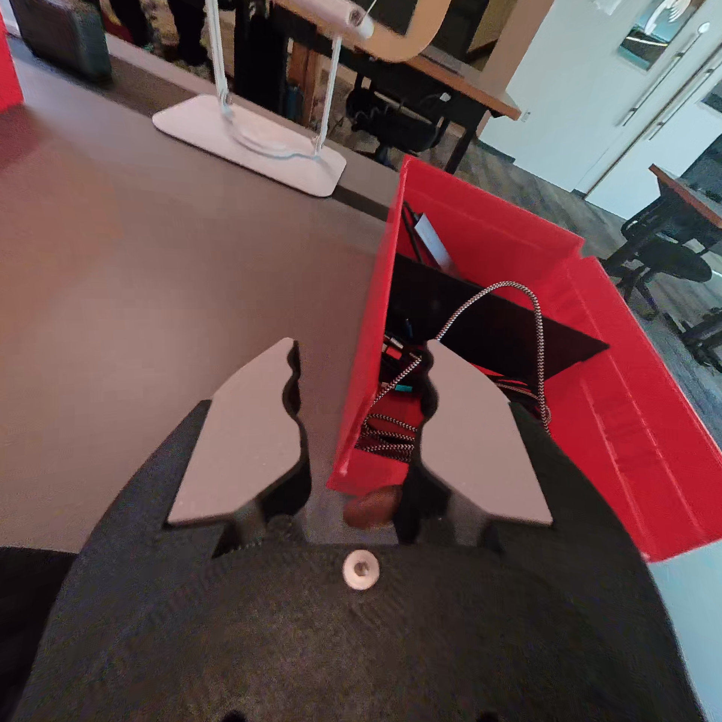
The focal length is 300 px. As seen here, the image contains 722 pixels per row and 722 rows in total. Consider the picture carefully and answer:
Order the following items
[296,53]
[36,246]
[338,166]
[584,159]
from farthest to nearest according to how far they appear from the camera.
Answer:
[584,159] > [296,53] > [338,166] > [36,246]

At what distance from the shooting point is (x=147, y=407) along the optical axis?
0.18 meters

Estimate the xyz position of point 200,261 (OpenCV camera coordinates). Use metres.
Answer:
(-0.139, -0.087, 0.264)

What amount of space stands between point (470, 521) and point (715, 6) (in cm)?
536.6

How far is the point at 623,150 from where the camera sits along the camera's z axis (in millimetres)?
3652

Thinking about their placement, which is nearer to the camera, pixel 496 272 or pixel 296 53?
pixel 496 272

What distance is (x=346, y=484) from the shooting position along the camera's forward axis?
6.13 inches

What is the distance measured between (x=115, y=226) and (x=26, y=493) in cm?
21.3

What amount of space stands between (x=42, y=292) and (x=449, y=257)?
1.105 ft

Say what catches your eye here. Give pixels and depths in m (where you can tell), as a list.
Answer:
- teal connector (404, 389)
- black divider (488, 324): 0.250 m
- braided black-and-white cable (540, 339)

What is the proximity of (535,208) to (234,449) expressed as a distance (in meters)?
3.90

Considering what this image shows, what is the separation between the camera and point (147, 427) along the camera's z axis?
176 mm

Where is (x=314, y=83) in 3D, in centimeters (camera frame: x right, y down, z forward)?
(-32.6, -194.4, 212.3)

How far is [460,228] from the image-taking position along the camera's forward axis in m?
0.32

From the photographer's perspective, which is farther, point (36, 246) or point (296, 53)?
point (296, 53)

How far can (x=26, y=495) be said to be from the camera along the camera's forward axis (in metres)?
0.14

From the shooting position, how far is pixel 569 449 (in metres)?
0.25

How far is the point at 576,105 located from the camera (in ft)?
11.28
